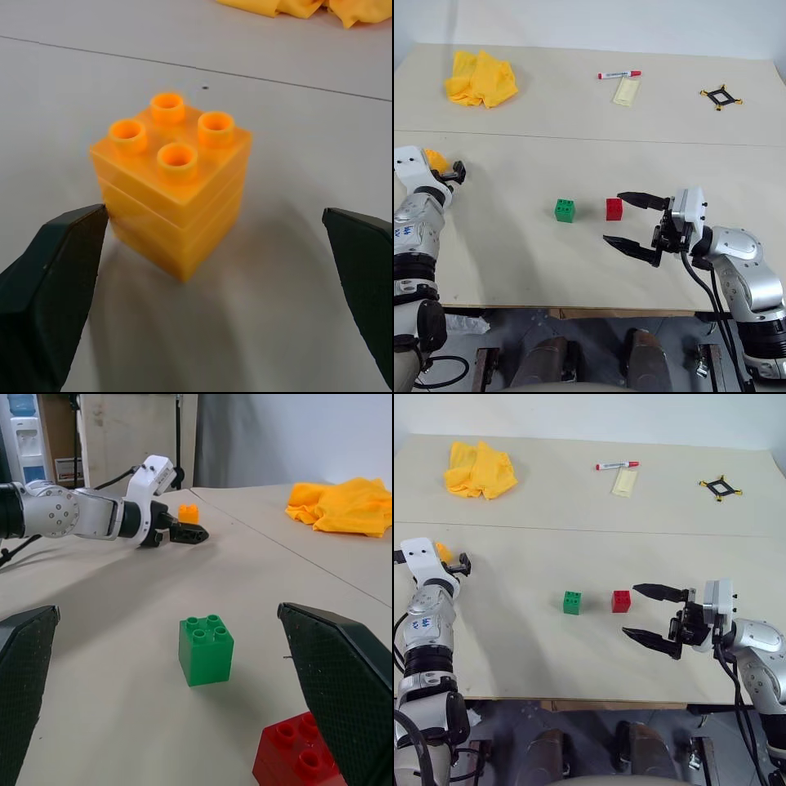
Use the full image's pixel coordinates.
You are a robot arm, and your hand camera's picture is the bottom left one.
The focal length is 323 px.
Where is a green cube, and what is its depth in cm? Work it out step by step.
Position in the image: (204, 649)
Edge pixels: (202, 617), (210, 683)
Size in pixels = sqrt((210 - 202)**2 + (683 - 617)**2) = 66 px
Real size ~ 4.8 cm
Depth = focal length * real size / size in pixels = 323 * 4.8 / 66 = 23.5 cm
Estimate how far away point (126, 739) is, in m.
0.196
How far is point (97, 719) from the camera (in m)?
0.210
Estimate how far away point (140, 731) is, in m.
0.201
